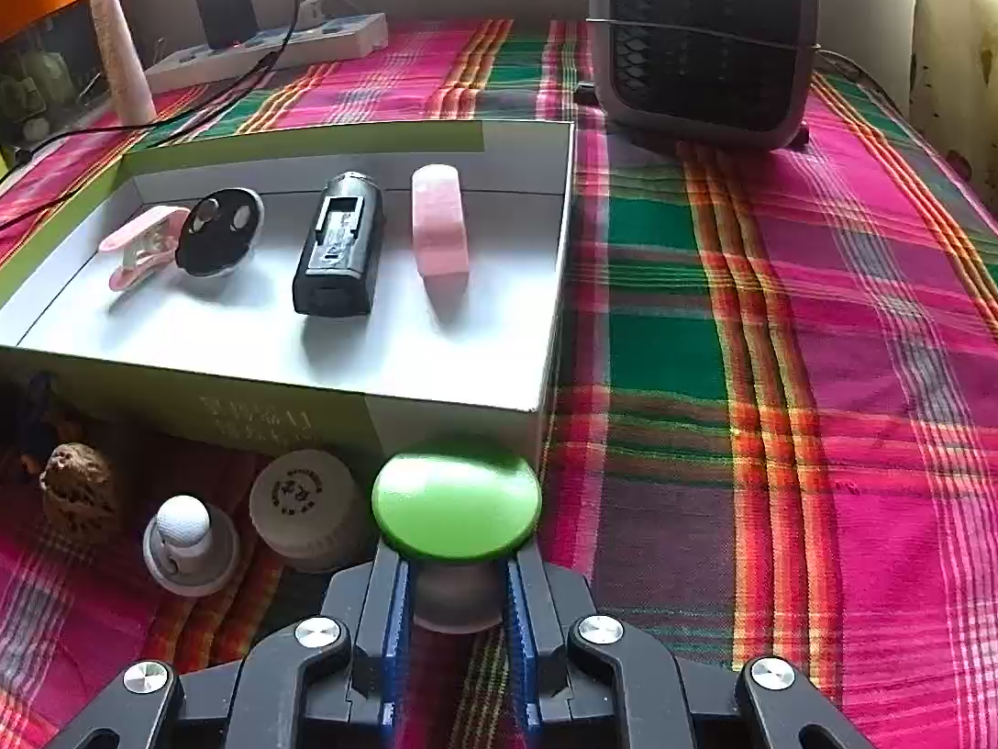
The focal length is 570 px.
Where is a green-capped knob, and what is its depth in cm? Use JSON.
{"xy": [461, 500], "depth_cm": 10.8}
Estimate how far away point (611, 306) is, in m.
0.186
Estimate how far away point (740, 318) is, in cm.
17.4
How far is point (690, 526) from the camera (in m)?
0.131
